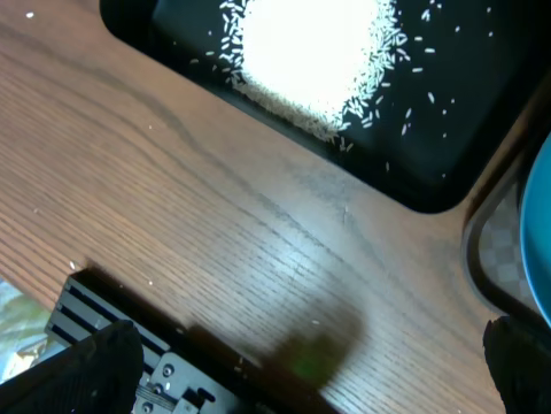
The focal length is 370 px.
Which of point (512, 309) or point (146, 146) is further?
point (146, 146)

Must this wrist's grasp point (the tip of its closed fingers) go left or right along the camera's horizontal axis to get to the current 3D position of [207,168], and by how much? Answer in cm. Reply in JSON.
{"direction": "left", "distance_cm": 6.0}

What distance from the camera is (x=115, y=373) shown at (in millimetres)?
92

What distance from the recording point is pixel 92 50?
0.313m

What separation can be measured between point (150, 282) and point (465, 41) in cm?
29.9

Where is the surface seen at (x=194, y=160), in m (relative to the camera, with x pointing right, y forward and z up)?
(-0.062, 0.299, 0.036)

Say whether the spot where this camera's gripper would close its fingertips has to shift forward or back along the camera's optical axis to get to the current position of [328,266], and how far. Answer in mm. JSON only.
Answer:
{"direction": "forward", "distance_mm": 183}

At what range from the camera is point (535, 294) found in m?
0.217

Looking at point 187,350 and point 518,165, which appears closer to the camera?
point 518,165

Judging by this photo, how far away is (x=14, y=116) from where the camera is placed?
342mm

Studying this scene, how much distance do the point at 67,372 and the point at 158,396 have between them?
0.820 feet

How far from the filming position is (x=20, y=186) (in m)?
0.349

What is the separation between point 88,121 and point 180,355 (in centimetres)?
20.4

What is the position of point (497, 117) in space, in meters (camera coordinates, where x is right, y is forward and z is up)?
(0.145, 0.230, 0.058)

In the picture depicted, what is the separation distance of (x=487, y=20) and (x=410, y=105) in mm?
71

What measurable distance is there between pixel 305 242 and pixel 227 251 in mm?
64

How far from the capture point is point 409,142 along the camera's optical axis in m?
0.248

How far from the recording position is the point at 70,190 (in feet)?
1.098

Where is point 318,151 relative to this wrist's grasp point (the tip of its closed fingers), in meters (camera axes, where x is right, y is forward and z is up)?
(0.023, 0.171, 0.074)

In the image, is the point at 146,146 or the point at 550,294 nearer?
the point at 550,294

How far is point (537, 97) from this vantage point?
0.736 feet

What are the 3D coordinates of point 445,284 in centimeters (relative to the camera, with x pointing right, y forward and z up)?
(12.2, 25.5, -5.5)

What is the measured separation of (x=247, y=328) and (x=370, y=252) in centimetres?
11.7

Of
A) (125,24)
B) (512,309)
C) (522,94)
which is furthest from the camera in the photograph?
(125,24)

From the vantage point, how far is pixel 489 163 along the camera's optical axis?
0.776 feet

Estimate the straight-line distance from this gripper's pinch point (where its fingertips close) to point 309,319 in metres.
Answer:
0.201

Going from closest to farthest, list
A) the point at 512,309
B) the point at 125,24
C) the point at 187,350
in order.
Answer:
the point at 512,309
the point at 125,24
the point at 187,350
